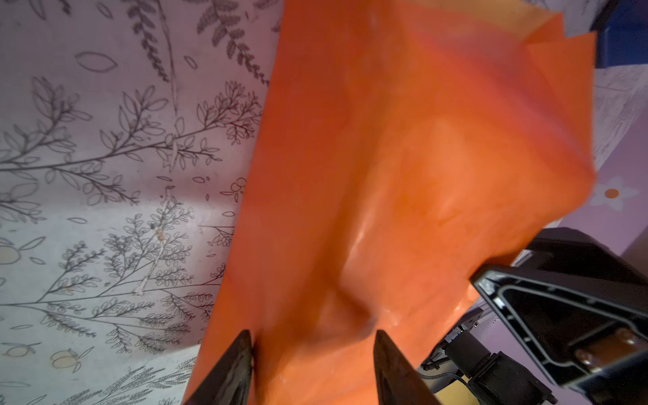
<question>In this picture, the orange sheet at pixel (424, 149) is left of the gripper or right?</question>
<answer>right</answer>
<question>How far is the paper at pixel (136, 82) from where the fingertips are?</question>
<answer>12 centimeters</answer>
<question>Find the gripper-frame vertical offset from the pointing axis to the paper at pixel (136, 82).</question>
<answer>up: 9 centimeters</answer>
